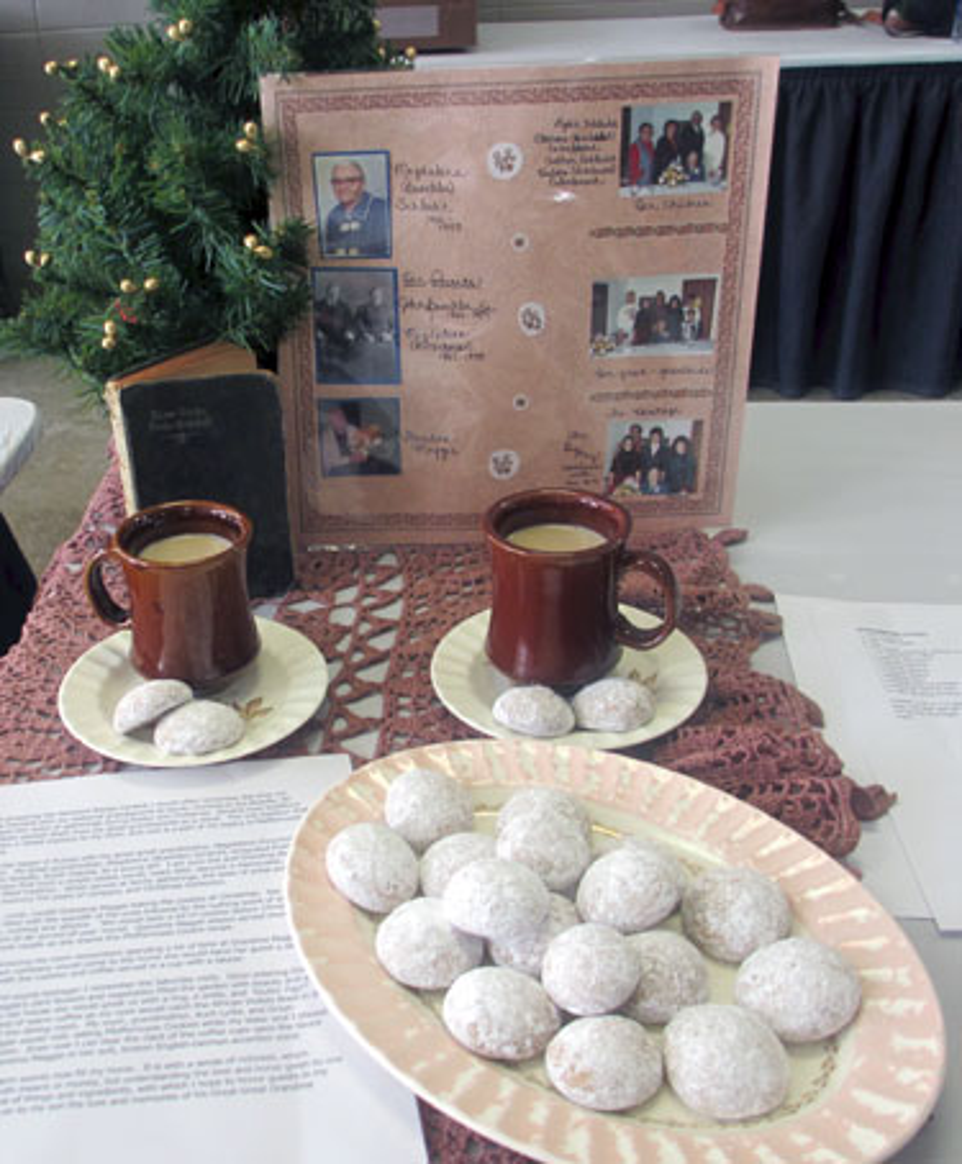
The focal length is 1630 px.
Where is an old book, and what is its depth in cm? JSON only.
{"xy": [209, 447], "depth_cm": 94.0}
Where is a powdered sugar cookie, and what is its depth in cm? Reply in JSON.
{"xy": [799, 988], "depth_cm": 67.3}
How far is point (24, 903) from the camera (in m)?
0.753
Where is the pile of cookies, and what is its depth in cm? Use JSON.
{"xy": [588, 949], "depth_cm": 68.0}
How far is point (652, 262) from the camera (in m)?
0.981
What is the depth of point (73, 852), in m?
0.779
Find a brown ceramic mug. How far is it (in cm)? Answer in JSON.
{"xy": [565, 588], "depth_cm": 84.5}
